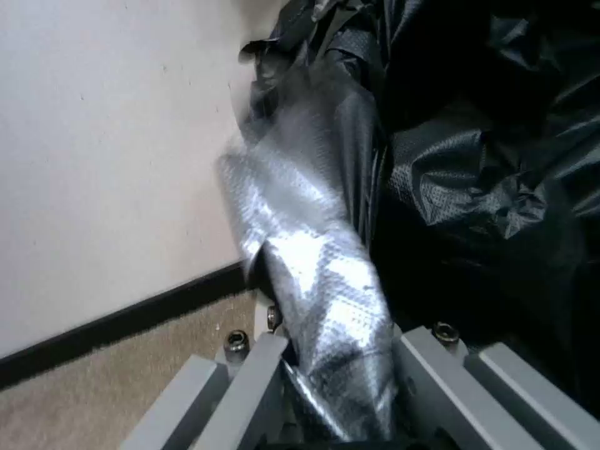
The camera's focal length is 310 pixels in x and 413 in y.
**Can you see whether the point at (x=125, y=46) or the point at (x=145, y=190) is farther from the camera?
a) the point at (x=145, y=190)
b) the point at (x=125, y=46)**
a)

**checking depth order, the point at (x=88, y=384) or the point at (x=134, y=79) nearer the camera?
a) the point at (x=88, y=384)
b) the point at (x=134, y=79)**
b)

**Can you measure the point at (x=125, y=46) to the point at (x=134, y=79)?
a) 30 millimeters
b) 19 millimeters**
a)

